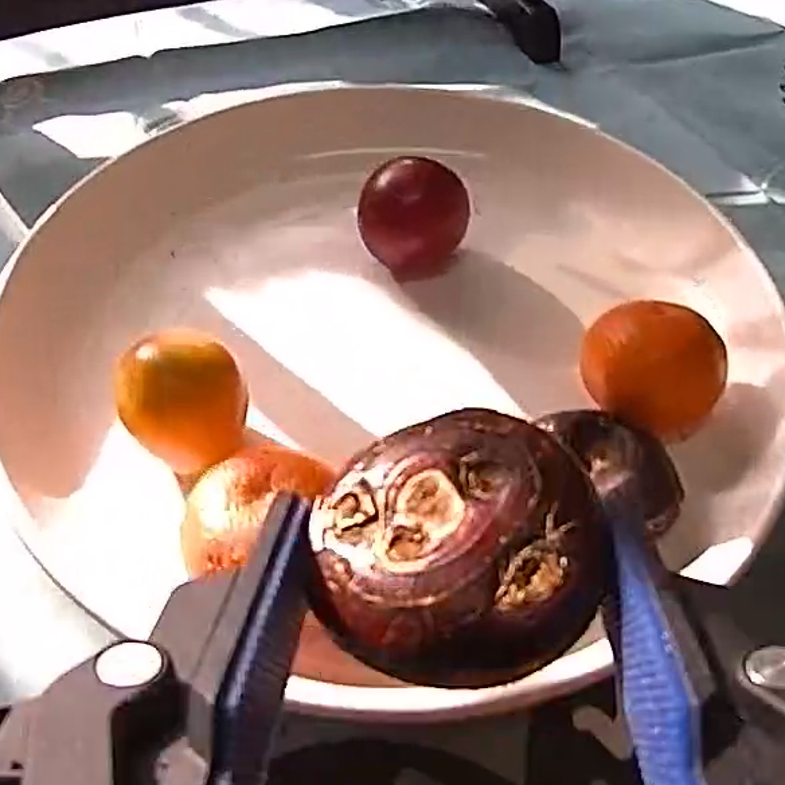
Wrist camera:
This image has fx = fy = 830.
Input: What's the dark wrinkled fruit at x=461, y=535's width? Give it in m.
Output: Looks like 0.039 meters.
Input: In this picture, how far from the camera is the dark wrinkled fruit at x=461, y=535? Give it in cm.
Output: Close to 10.4 centimeters.
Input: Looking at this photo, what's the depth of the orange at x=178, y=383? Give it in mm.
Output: Roughly 212 millimeters.
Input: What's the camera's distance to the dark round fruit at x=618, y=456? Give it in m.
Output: It's about 0.216 meters away.
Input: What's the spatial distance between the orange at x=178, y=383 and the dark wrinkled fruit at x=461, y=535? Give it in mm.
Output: roughly 131 millimeters
